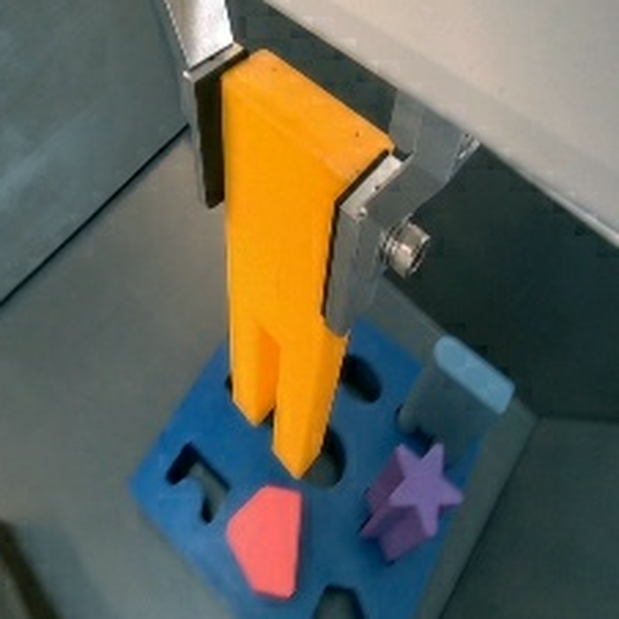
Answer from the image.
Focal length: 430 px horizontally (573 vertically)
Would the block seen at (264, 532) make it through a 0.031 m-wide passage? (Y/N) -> N
